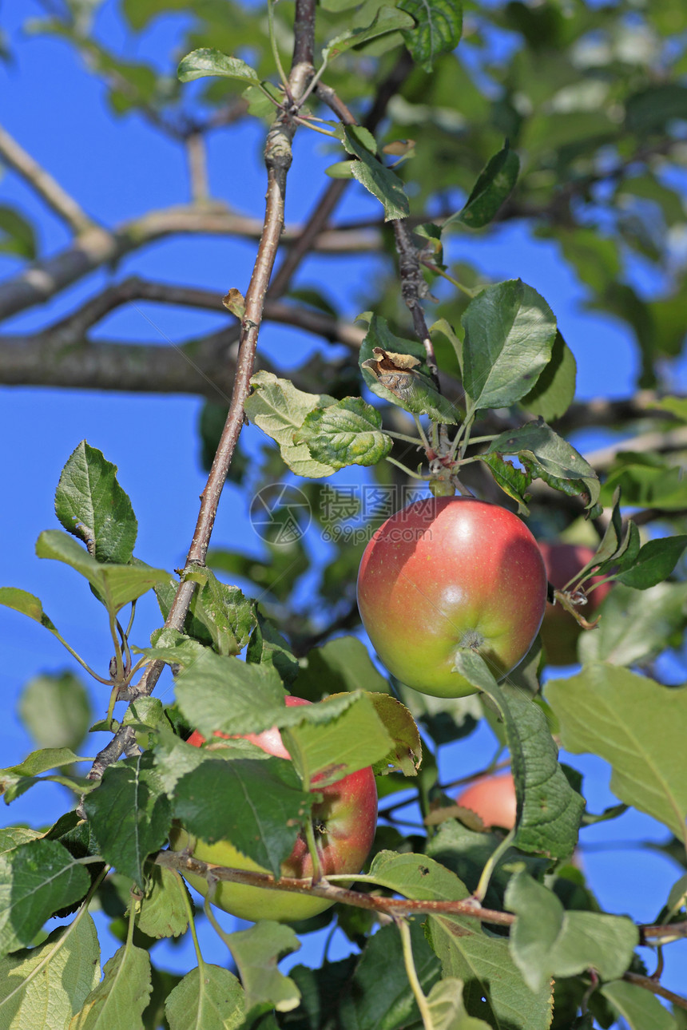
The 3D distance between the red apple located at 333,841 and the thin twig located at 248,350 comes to 18.9cm.
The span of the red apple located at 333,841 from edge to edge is 7.4cm.
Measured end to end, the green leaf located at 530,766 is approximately 7.7cm.
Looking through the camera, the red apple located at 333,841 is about 45.2cm away.
